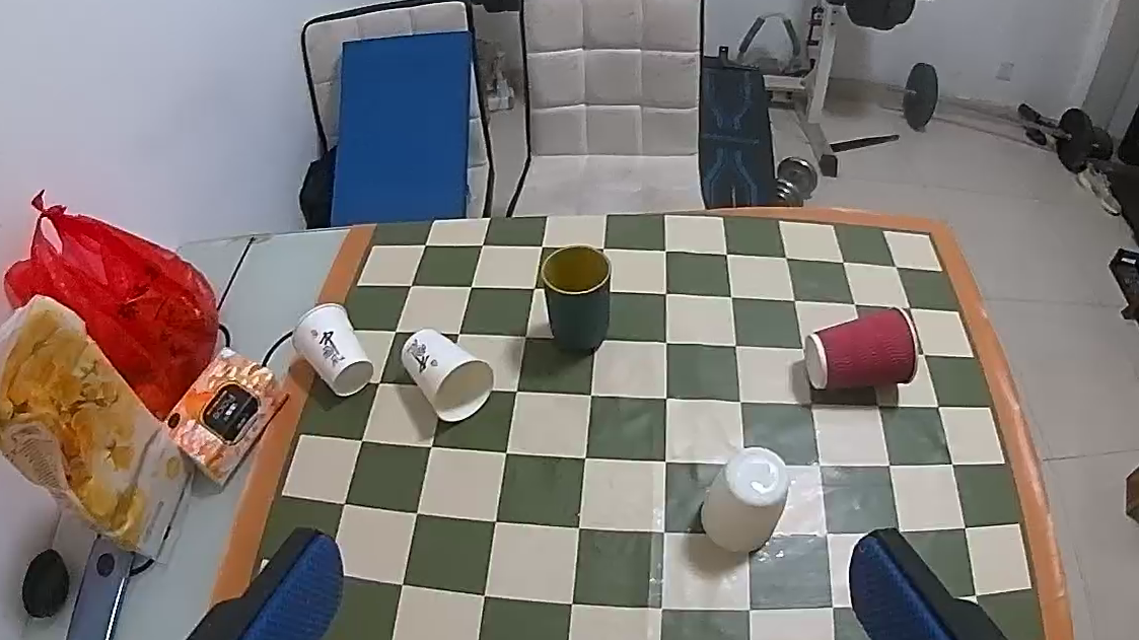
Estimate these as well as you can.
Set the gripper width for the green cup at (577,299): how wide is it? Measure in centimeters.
7 centimeters
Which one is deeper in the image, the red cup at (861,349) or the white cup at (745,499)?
the red cup
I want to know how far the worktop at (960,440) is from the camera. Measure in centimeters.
61 centimeters
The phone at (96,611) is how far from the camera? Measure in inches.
19 inches
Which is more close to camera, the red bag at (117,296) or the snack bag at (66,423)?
the snack bag
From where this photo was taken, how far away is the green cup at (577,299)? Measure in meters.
0.63 meters
